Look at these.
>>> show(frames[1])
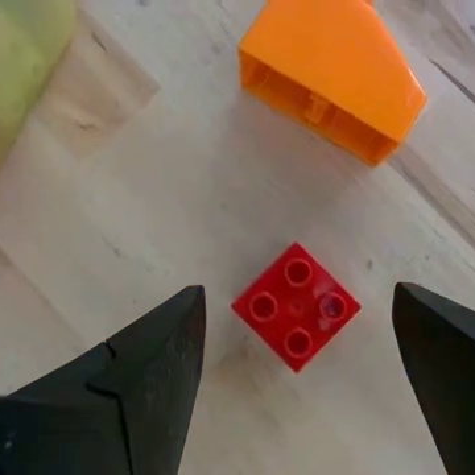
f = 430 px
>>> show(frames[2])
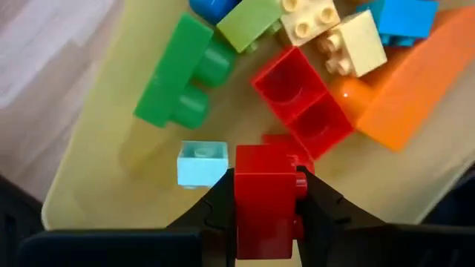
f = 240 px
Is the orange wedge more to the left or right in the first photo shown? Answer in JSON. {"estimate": "right"}
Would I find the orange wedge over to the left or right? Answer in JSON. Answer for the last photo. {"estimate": "right"}
